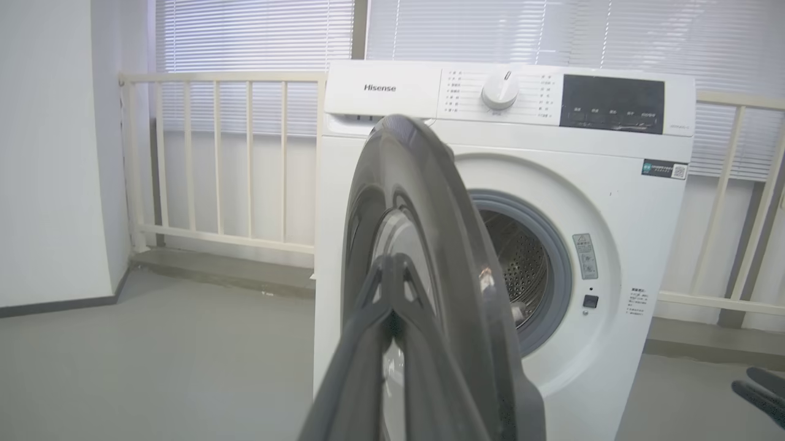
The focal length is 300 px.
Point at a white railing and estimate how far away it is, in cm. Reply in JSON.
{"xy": [178, 77], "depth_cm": 134.1}
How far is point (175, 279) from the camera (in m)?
1.545
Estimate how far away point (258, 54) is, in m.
1.324
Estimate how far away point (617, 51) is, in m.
1.110
